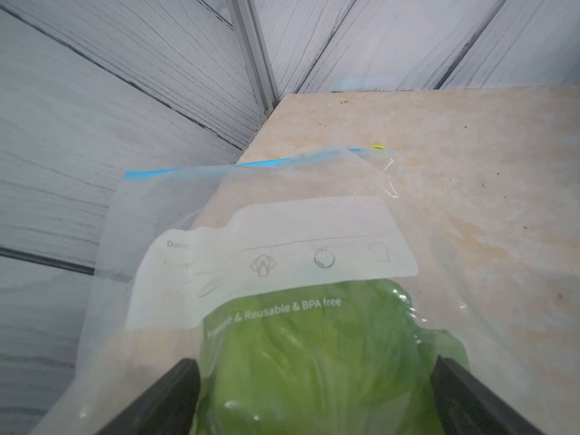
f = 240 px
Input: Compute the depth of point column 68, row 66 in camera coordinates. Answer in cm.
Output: Roughly 22 centimetres
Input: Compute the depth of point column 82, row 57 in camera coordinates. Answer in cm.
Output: Roughly 22 centimetres
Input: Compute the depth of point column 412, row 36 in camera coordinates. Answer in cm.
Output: Roughly 30 centimetres
